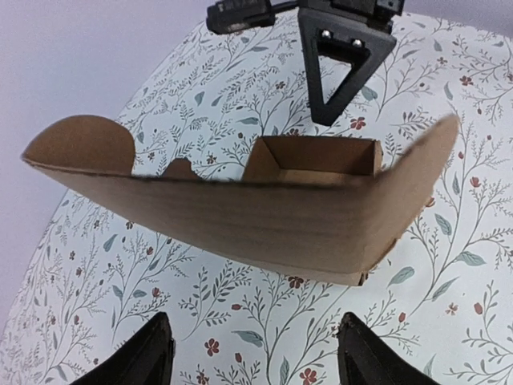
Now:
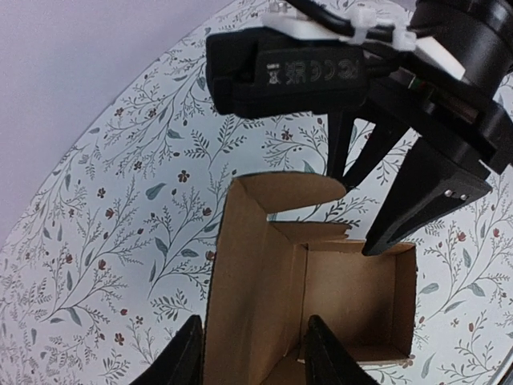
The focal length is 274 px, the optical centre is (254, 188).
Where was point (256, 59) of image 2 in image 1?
moved
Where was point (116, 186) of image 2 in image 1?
[82, 246]
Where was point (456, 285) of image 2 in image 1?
[439, 262]
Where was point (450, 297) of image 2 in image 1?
[434, 278]
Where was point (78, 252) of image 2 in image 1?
[59, 312]
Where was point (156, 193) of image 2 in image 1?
[111, 244]
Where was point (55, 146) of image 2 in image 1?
[35, 222]
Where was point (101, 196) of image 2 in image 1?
[72, 258]
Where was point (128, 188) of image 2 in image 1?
[91, 246]
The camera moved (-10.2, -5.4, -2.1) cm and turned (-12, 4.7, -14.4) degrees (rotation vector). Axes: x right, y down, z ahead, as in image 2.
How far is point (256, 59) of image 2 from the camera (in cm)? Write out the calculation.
Match in image 1: it moved, so can't triangulate
Depth ≈ 6.8 cm
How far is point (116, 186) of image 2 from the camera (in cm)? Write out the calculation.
Match in image 1: (82, 246)
Lens distortion: too large to triangulate
Depth ≈ 36.8 cm
